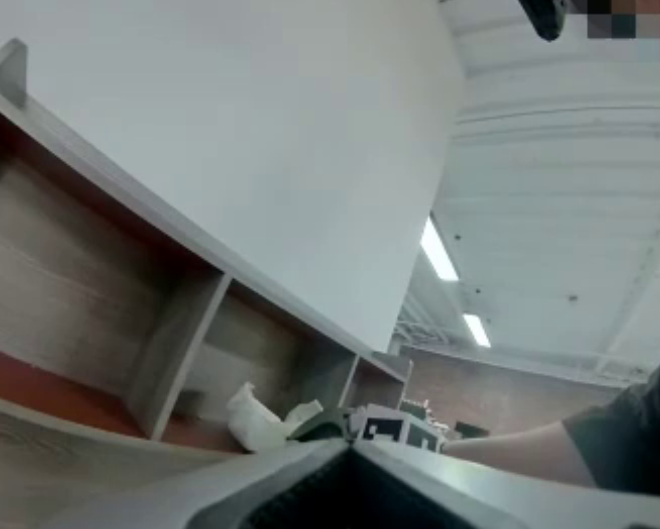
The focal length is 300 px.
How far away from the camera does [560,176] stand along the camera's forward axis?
1.816 m

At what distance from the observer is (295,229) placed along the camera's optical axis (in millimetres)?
604

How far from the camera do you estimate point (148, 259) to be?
39.1cm

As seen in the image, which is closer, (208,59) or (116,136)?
(116,136)

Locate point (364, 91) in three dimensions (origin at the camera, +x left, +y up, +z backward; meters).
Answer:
(-0.087, 0.466, -0.769)

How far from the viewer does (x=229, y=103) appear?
0.477 m

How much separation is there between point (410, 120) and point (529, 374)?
205.47 inches

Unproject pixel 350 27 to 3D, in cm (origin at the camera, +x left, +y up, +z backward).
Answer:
(-4.5, 62.9, -70.8)

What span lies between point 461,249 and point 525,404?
130.00 inches

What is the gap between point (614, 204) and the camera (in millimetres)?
1736

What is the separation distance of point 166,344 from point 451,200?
2.624 meters

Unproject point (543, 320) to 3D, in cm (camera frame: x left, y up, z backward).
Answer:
(-294.4, -71.4, -358.7)

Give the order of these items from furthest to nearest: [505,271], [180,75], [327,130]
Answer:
[505,271]
[327,130]
[180,75]

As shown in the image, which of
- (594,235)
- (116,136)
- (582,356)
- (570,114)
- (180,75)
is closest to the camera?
(116,136)

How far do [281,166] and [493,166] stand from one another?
2.019 meters

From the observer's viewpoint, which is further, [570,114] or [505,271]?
[505,271]

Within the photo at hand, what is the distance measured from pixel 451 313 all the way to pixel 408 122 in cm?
413.0

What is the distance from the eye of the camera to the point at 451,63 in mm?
1342

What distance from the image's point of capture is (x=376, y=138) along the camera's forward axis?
2.689 ft

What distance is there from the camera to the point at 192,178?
440 millimetres

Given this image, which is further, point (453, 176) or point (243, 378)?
point (453, 176)

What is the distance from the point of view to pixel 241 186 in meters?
0.506

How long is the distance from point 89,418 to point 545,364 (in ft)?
18.698
